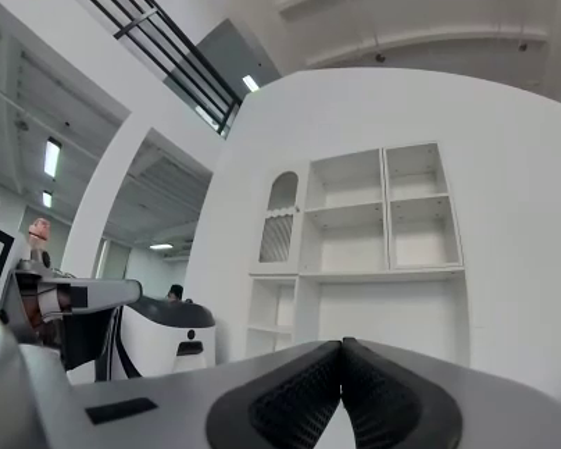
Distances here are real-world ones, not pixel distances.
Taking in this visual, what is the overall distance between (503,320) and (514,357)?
0.587ft

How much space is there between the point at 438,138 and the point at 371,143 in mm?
425

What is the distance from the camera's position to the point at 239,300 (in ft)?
4.384

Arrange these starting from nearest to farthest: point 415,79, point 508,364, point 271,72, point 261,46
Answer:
1. point 508,364
2. point 415,79
3. point 261,46
4. point 271,72

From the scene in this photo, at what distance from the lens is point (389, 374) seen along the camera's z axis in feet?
0.196

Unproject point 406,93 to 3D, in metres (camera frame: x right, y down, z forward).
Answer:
(0.884, -1.024, 1.258)

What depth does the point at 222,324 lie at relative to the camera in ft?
4.460

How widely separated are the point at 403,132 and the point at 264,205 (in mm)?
982

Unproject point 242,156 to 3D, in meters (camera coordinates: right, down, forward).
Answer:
(-0.374, -0.639, 2.007)

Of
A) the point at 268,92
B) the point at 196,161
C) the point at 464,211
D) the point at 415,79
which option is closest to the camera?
the point at 464,211

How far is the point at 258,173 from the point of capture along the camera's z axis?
1.732 meters

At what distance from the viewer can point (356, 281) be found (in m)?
0.936

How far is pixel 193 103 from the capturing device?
91.50 inches

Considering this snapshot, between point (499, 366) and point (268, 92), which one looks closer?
point (499, 366)

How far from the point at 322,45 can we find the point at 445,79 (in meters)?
4.152

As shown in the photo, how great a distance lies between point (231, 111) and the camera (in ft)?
8.708

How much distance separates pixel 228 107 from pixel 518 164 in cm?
307.3

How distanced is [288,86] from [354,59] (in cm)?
323.5

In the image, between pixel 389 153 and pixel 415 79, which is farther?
pixel 415 79

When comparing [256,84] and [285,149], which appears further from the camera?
[256,84]

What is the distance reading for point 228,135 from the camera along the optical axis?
7.965 ft

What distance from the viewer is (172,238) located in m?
5.273

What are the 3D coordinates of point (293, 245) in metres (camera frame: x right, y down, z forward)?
(0.059, 0.096, 0.972)
